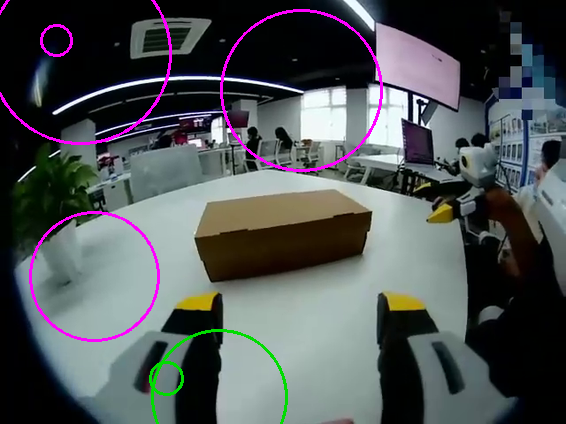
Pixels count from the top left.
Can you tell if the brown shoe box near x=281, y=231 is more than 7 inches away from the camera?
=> yes
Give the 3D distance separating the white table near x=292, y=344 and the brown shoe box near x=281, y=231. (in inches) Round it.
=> 6 inches
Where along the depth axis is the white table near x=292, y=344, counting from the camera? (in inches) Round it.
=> 7 inches
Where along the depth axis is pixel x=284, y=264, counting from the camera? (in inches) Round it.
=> 12 inches
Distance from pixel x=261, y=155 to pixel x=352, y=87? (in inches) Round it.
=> 149 inches
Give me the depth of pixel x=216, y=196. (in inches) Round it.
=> 28 inches
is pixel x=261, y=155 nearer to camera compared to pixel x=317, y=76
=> yes
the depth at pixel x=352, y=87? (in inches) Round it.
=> 174 inches
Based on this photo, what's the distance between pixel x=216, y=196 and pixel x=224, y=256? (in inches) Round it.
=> 20 inches
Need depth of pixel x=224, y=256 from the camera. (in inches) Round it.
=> 11 inches
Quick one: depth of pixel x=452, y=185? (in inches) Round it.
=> 11 inches
